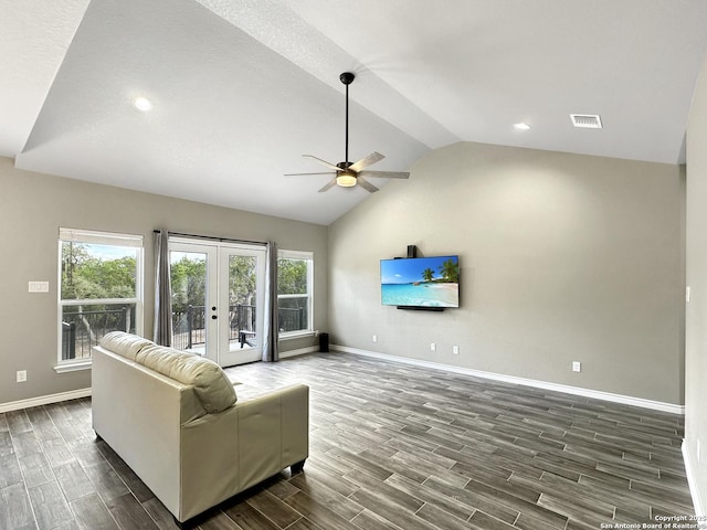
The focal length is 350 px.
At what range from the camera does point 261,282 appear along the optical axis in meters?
6.64

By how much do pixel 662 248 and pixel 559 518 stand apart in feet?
11.3

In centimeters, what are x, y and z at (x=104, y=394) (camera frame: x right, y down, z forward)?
(-213, 111, 303)

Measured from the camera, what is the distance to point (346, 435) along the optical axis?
3.41 metres

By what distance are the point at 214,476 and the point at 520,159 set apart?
5.19m

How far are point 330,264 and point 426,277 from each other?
2.48m

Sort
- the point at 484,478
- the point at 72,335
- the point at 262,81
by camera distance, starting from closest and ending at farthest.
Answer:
1. the point at 484,478
2. the point at 262,81
3. the point at 72,335

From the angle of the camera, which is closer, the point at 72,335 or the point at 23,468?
the point at 23,468

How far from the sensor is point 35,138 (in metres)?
3.77

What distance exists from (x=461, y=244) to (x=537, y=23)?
377cm

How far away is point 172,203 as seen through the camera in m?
5.42

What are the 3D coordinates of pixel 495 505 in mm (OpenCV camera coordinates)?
(946, 1601, 2363)

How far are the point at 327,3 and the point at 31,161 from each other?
154 inches

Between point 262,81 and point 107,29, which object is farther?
point 262,81

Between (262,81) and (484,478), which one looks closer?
(484,478)

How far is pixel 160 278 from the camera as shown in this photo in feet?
16.8

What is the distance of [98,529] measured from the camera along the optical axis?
6.89 feet

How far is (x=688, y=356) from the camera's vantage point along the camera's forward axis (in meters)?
2.80

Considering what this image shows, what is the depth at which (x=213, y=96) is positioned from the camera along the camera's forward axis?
3773mm

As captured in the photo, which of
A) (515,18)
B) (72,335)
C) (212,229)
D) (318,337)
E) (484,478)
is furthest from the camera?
(318,337)

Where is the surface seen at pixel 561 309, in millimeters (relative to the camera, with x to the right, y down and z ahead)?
(2788, 599, 4750)

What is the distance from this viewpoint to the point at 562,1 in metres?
1.96

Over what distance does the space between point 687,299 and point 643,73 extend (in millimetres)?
1795
